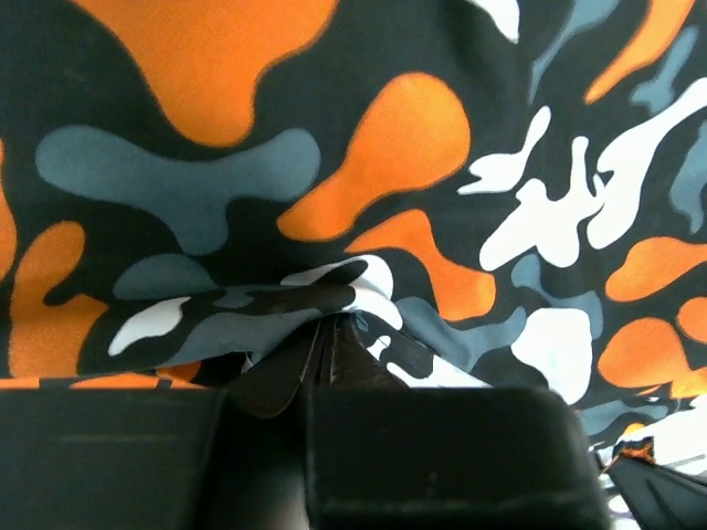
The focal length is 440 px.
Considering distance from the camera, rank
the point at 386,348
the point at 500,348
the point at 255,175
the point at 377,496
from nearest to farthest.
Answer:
the point at 377,496 < the point at 255,175 < the point at 386,348 < the point at 500,348

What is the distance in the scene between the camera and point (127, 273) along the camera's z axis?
0.381 feet

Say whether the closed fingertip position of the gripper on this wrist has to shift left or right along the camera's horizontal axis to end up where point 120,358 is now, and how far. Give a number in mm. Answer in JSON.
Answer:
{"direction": "left", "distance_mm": 55}

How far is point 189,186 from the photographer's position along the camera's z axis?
109 mm

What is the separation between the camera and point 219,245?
0.392ft

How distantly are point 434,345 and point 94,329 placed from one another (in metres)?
0.108

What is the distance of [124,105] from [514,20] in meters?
0.094

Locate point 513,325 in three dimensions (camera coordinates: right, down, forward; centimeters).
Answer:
(6.6, 2.2, 17.0)

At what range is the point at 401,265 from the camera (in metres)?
0.139

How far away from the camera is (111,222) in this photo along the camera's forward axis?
0.357 feet

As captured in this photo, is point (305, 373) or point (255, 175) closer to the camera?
point (305, 373)

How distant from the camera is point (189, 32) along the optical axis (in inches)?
3.58

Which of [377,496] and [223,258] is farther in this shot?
[223,258]

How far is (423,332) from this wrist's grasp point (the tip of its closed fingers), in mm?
33

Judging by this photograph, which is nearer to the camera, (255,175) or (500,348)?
(255,175)

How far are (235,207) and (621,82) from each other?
4.52 inches

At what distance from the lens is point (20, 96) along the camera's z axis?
3.54 inches

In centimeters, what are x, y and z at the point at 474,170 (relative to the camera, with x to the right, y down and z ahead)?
(3.7, -2.9, 12.5)

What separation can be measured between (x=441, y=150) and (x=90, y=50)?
8.6 centimetres

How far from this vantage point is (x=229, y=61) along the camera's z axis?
9.5cm

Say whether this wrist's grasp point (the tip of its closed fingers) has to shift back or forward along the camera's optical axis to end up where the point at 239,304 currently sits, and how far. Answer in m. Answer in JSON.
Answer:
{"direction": "back", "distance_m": 0.029}

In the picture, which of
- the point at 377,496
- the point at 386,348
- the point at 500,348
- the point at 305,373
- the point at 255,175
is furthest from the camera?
the point at 500,348

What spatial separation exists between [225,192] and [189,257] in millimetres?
22

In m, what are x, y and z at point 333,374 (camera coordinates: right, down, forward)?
(-0.002, 0.021, 0.088)

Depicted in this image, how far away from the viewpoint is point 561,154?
5.29 inches

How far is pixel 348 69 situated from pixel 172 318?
0.079m

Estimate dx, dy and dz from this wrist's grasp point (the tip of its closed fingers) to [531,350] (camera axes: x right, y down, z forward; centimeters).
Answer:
(8.2, 1.7, 2.9)
